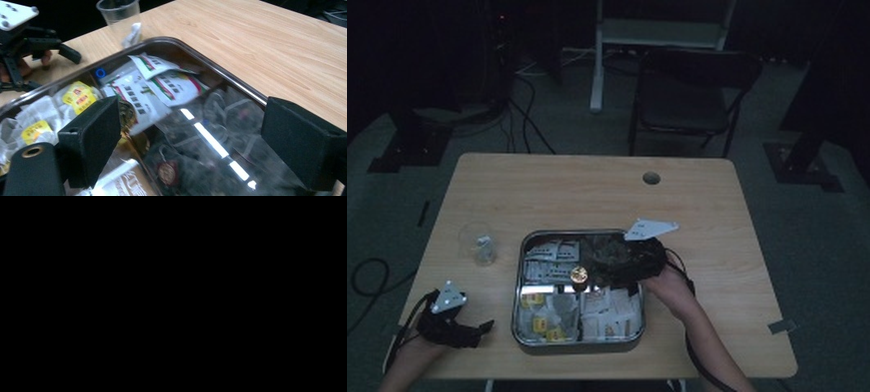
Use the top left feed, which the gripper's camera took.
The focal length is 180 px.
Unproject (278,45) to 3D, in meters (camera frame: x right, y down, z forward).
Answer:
(0.191, -0.095, 0.320)

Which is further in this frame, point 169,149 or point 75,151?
point 169,149

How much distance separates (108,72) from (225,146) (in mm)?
185

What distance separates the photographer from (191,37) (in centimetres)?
36.8

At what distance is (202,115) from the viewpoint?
7.25 inches

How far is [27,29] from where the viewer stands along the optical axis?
0.292 metres

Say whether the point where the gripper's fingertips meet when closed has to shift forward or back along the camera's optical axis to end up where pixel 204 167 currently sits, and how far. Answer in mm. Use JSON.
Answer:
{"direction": "forward", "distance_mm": 28}

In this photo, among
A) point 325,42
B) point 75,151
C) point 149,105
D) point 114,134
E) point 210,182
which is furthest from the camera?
point 325,42

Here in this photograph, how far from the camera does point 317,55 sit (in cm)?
29.1

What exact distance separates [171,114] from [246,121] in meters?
0.072

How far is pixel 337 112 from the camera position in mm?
219

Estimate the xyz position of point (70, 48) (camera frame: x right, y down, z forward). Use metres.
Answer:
(-0.193, -0.093, 0.333)

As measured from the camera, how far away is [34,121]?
20.4cm

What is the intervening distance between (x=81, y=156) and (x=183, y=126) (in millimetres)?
116

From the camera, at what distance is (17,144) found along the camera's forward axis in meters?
0.189

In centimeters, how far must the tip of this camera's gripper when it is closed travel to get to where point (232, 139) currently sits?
7.0

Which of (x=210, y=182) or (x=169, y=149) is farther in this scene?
(x=169, y=149)

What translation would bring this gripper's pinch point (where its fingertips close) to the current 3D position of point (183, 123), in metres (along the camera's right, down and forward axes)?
(0.001, 0.019, 0.061)

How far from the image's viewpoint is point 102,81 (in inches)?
9.63

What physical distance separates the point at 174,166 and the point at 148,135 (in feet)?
0.125

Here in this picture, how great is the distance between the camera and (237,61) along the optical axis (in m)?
0.302

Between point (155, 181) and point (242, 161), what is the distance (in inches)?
2.95

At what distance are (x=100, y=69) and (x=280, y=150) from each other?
22.6cm

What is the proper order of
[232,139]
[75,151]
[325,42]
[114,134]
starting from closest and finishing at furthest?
[75,151], [114,134], [232,139], [325,42]

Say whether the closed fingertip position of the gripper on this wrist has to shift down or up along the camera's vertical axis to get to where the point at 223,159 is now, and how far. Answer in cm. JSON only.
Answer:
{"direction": "down", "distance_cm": 4.2}

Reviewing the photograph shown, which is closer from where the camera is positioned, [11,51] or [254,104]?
[254,104]

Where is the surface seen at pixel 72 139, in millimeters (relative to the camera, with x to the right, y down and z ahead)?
(-35, 14, 62)
